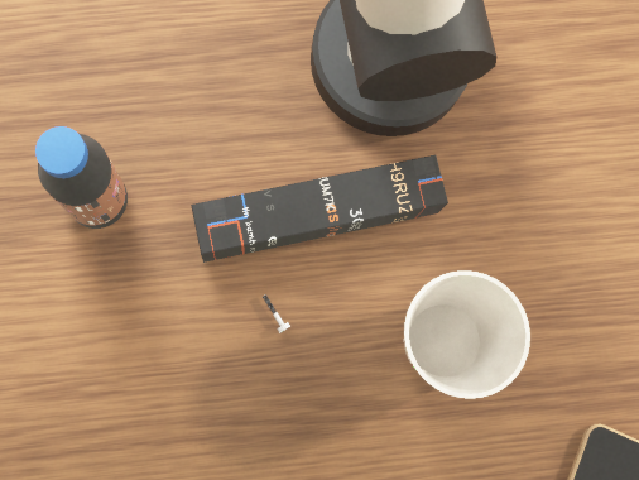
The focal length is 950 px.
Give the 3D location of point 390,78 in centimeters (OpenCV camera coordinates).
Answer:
(4.7, -10.7, 62.8)

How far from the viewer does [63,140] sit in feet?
1.897

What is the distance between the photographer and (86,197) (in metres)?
0.618

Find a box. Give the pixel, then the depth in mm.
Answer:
(318, 207), 690 mm

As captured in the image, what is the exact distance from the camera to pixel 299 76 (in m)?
0.749

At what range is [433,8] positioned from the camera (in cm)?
56.1

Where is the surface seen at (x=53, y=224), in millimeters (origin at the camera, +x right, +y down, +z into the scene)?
(-202, -12, 716)

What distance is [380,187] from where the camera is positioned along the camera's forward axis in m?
0.696

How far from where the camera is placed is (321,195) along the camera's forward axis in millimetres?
692

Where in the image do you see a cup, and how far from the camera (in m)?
(466,334), 0.722 m

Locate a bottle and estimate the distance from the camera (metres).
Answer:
[81,177], 0.598 metres

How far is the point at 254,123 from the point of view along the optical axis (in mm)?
740

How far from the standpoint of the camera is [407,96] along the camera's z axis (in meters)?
0.677
